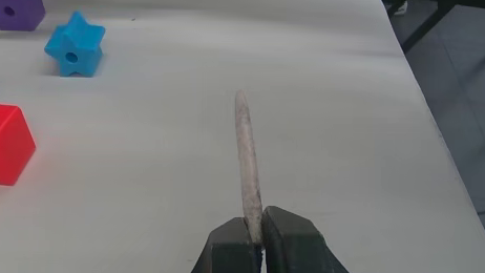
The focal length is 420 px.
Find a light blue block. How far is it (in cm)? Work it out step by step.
Position in the image: (74, 43)
Opposite edges: (61, 75), (90, 24)
Size in pixels = √((90 − 61)² + (75 − 24)²) = 59 px
Real size ≈ 3.7 cm
Distance = focal length × real size ÷ size in pixels = 420 × 3.7 ÷ 59 = 26.3 cm
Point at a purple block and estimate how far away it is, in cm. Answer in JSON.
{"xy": [15, 3], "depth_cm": 29.4}
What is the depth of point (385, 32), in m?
0.315
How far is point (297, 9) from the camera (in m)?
0.340
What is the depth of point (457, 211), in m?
0.196
